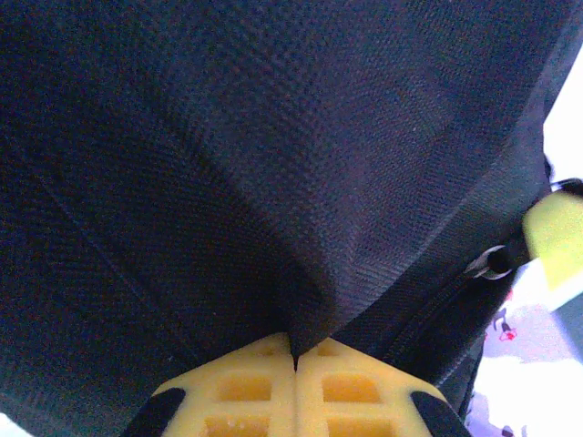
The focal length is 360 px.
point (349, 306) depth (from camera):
8 cm
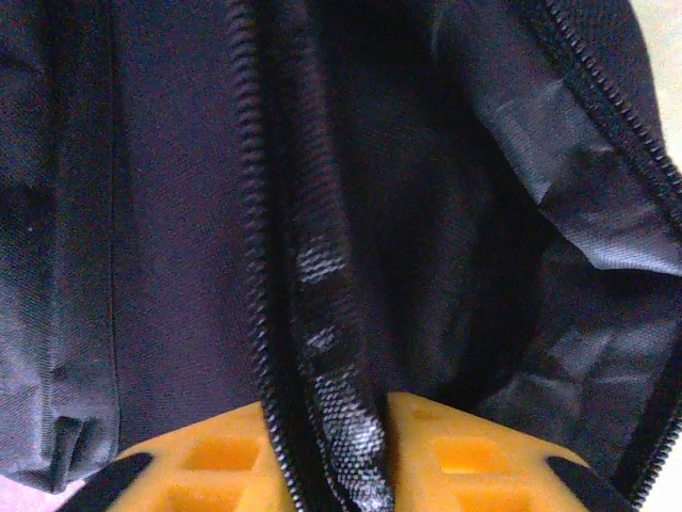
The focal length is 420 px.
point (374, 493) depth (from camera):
6 cm
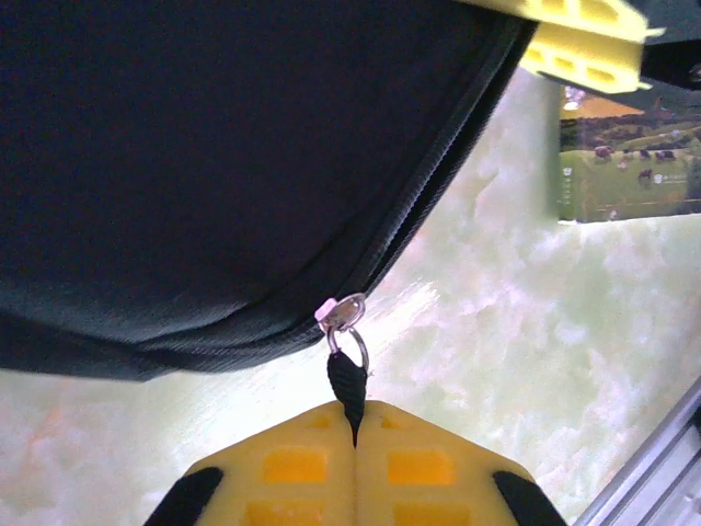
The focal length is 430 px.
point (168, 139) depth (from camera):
14 cm
